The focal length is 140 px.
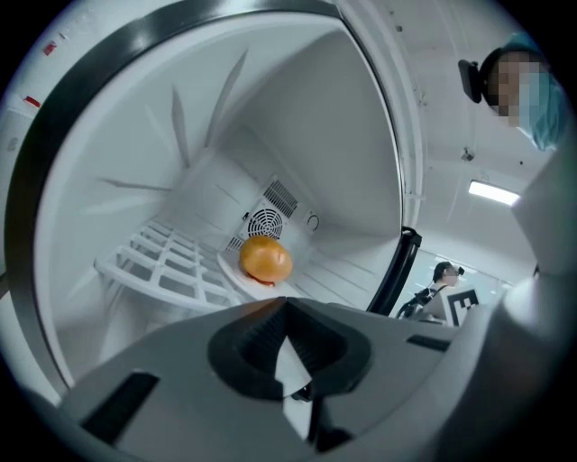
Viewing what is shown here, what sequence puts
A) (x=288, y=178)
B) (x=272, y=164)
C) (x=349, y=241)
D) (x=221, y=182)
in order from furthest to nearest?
1. (x=349, y=241)
2. (x=288, y=178)
3. (x=272, y=164)
4. (x=221, y=182)

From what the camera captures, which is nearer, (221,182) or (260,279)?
(260,279)

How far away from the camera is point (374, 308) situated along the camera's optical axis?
0.236 metres

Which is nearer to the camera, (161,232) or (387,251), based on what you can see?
(161,232)

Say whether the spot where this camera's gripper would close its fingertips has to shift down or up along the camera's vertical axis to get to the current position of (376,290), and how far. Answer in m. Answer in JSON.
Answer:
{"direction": "down", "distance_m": 0.069}

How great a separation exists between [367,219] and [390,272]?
129 millimetres

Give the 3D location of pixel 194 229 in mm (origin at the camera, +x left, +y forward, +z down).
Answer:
(157, 205, -3)

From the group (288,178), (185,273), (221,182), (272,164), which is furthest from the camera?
(288,178)

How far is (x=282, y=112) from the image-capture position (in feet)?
0.510

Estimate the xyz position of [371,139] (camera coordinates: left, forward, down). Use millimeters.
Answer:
(-101, 129, -110)

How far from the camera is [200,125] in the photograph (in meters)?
0.077

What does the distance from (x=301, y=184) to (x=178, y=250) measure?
26.7cm

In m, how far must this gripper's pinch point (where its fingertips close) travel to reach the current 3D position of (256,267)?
0.071

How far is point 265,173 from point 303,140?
3.87 inches

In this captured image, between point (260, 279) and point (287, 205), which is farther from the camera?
point (287, 205)

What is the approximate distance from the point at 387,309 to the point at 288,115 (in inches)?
15.55

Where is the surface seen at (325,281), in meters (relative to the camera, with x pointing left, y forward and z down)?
(-0.096, 0.320, 0.123)

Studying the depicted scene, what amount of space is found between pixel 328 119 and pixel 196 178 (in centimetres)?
20.8

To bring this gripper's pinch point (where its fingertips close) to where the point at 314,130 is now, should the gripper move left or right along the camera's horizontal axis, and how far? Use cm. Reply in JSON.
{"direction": "right", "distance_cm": 3.0}

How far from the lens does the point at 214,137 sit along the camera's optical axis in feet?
0.492

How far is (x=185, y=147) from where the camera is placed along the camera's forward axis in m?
0.085

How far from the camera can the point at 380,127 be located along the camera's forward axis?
11.0cm

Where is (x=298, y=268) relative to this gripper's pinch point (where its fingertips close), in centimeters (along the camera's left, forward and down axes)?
(-2.5, 26.7, 5.1)

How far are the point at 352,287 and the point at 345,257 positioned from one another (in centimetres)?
7.5

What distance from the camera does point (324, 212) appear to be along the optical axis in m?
0.366

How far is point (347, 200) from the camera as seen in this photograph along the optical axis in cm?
26.7

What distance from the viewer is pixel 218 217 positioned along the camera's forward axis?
225 millimetres
